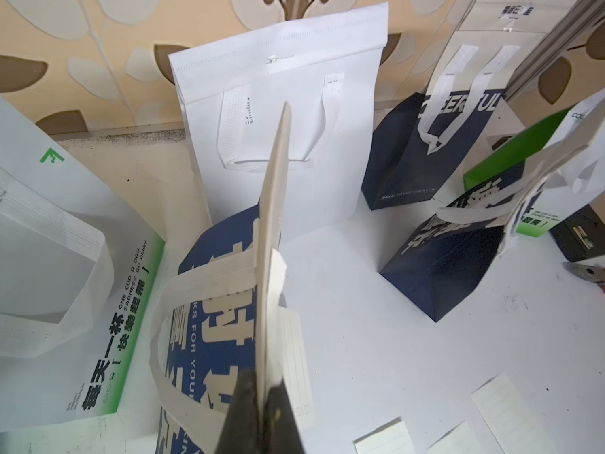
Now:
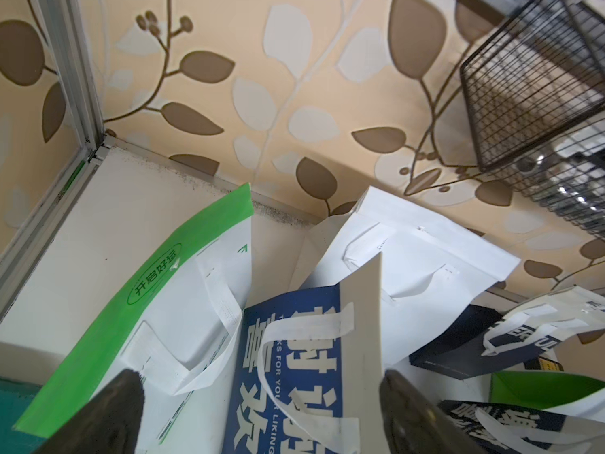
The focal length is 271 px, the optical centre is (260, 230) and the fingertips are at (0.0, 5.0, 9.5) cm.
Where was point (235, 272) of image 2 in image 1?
[70, 194]
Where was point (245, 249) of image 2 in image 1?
[58, 157]
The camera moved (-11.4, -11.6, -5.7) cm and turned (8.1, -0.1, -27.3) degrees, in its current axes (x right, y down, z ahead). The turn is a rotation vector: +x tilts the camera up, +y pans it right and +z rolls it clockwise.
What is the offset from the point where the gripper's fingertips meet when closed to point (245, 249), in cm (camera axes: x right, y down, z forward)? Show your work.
Same point in image 1: (58, 157)
Lens distortion: small
Without the rotation = (58, 157) rotated by (-8.1, 0.1, 27.3) degrees = (113, 116)
Parallax in y = 116 - 249 = -133 px
Pixels from centre = 116 - 230 = -114 px
Depth = (focal length * move down - pixels from centre * move ahead) / parallax = (271 * (-11.6) - (-114) * (-5.7)) / (-133) = (-3143.6 - 649.8) / (-133) = -3793.4 / (-133) = 28.5 cm
Right of the camera = (x - centre x) * depth / focal length = (245 - 260) * 28.5 / 271 = -1.6 cm
Down from the camera = (y - centre y) * depth / focal length = (249 - 230) * 28.5 / 271 = 2.0 cm
Offset = (right, down, depth) - fingertips = (-1.6, 2.0, 28.5) - (0.0, 5.0, 9.5) = (-1.6, -3.0, 19.0) cm
If I closed now, would that point be between the fingertips? no
